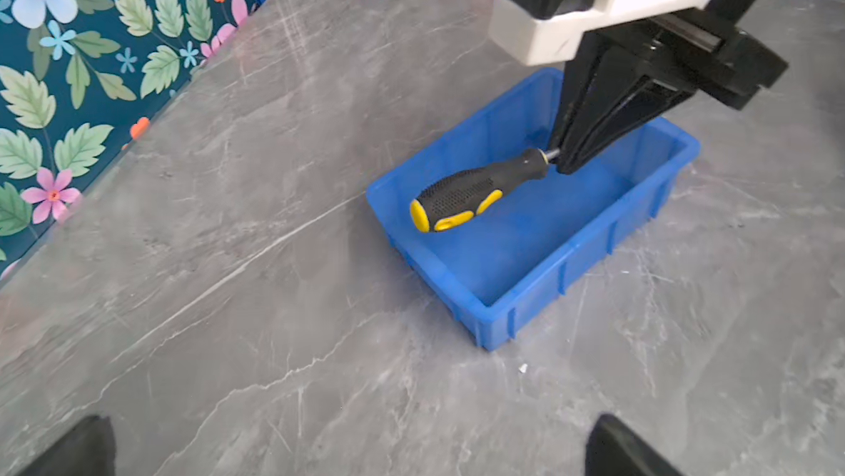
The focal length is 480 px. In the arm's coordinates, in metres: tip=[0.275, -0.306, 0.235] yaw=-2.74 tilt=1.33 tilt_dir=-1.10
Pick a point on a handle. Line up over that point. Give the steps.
Handle: at (474, 188)
Spot straight below the gripper: below the picture
Offset right in the picture ≈ 0.047 m
Offset up in the picture ≈ 0.152 m
Picture right, in the arm's axes = (cos(yaw), sin(yaw)) = (cos(-2.74), sin(-2.74)) = (-0.920, -0.391)
Picture up, in the arm's axes = (-sin(yaw), cos(yaw)) = (0.391, -0.920)
Move = offset right · picture right + offset up · picture up = 0.047 · (-0.920, -0.391) + 0.152 · (0.391, -0.920) = (0.016, -0.158) m
Target = tip + move = (0.275, -0.306) + (0.016, -0.158) = (0.291, -0.464) m
Length of the move = √(0.016² + (-0.158)²) = 0.159 m
Lined up before moving (within 0.02 m)? 0.159 ≥ 0.02, so no
